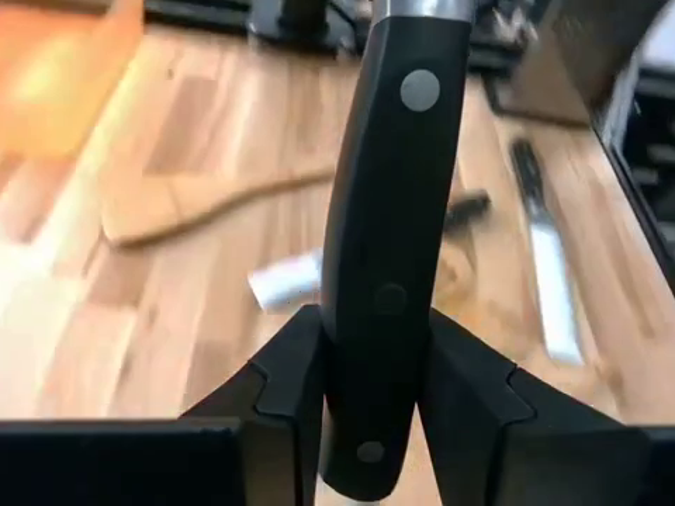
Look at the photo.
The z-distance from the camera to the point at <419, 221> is 8.1 cm.
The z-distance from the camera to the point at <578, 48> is 48.5 cm.
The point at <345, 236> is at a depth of 8.3 cm.
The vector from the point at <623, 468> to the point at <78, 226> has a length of 39.2 cm.
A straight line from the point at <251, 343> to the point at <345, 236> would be 25.5 cm long.
